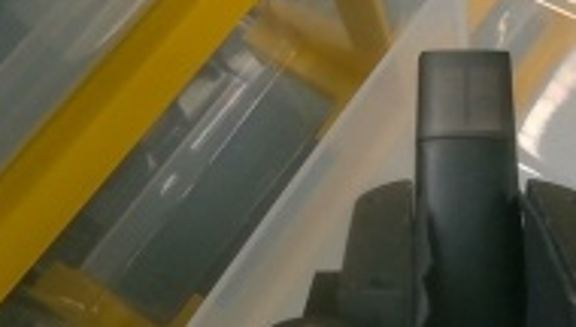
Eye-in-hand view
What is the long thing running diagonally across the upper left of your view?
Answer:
It is a yellow bar or beam.
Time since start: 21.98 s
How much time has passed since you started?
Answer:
21.98 s
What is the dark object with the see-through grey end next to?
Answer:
It is between the black jaws of the gripper.
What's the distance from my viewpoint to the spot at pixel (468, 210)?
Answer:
It's about 8.8 centimeters away.
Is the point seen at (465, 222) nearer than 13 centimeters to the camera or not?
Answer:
Yes
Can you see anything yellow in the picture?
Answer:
Yes, there is.
